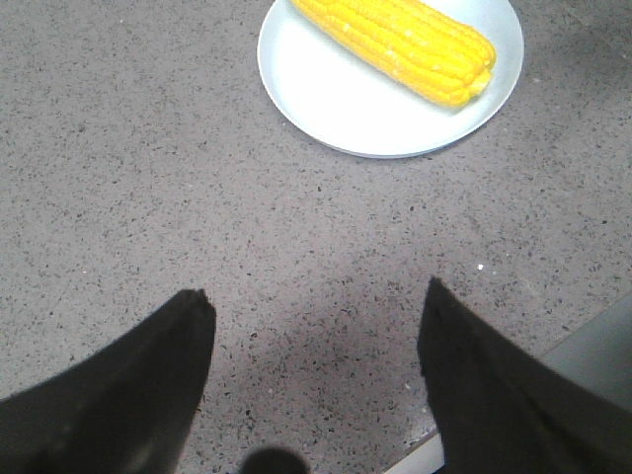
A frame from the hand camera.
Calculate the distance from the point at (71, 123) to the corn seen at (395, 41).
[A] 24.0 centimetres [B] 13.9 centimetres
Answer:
[A] 24.0 centimetres
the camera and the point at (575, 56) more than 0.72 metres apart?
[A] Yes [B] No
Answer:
[B] No
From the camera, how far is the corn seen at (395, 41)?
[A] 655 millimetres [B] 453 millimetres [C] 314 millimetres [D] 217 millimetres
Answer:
[C] 314 millimetres
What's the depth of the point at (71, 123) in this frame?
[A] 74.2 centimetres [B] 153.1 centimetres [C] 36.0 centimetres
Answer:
[C] 36.0 centimetres
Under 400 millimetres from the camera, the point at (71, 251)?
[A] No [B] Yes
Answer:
[B] Yes
